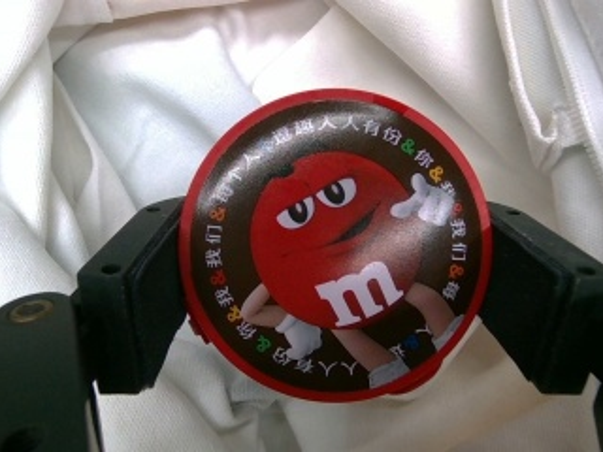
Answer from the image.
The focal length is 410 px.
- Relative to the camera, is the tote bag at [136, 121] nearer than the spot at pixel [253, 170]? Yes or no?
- No
